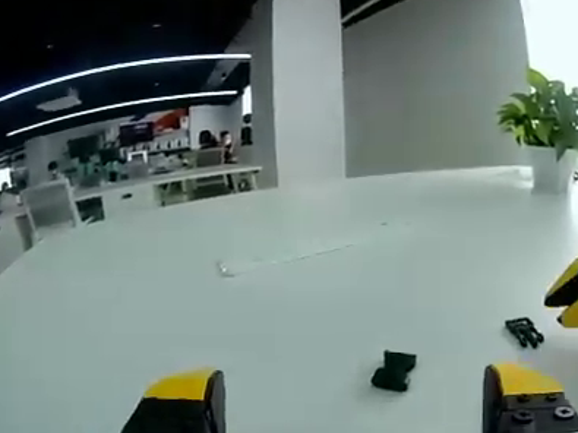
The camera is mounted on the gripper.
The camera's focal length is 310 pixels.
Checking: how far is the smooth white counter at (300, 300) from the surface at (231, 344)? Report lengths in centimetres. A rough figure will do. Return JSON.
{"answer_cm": 8}

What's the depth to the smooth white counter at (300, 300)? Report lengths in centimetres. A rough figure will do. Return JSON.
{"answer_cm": 26}

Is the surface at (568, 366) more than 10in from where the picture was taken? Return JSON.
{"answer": false}

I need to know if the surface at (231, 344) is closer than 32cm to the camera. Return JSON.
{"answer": true}

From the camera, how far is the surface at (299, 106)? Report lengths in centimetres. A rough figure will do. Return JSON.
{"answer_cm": 274}

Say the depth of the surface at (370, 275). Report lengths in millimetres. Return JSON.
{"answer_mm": 287}

